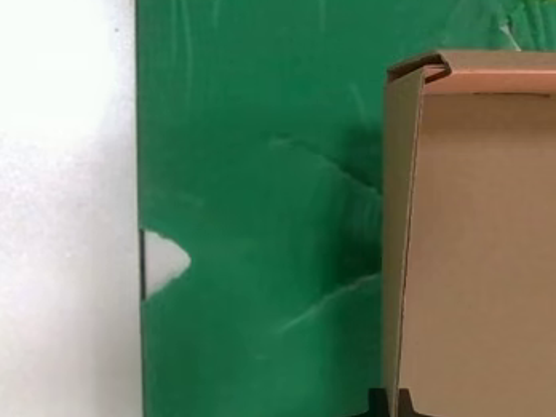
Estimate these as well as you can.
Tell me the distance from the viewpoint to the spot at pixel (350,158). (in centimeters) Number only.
25.8
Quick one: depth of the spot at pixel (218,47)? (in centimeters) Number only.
24.3
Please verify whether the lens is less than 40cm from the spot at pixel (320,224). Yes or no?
Yes
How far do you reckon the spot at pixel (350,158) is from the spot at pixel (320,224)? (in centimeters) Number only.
3.0
